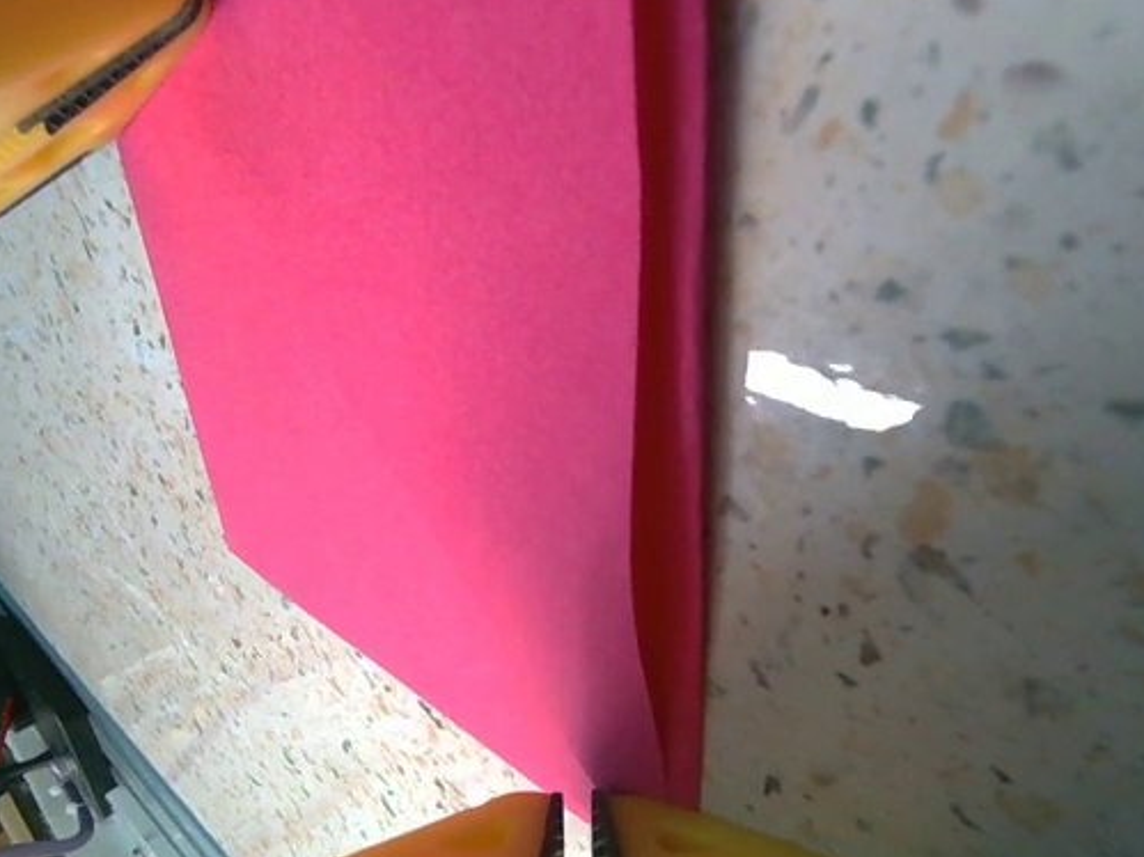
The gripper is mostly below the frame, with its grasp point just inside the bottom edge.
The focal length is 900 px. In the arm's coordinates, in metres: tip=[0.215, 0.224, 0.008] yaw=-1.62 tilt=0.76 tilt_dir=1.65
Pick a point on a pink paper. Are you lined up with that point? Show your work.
Pink paper: at (384, 170)
Going straight down, the gripper lands at: (599, 818)
Offset right in the image ≈ -0.025 m
Offset up in the image ≈ 0.063 m
Image right, in the arm's axes = (cos(yaw), sin(yaw)) = (cos(-1.62), sin(-1.62)) = (-0.049, -0.999)
Image up, in the arm's axes = (-sin(yaw), cos(yaw)) = (0.999, -0.049)
Move = offset right × image right + offset up × image up = -0.025 × (-0.049, -0.999) + 0.063 × (0.999, -0.049) = (0.064, 0.022) m
New position = tip + move = (0.215, 0.224) + (0.064, 0.022) = (0.279, 0.246) m
Distance to move = √(0.064² + 0.022²) = 0.068 m
Lined up (within 0.02 m)? 0.068 ≥ 0.02, so no
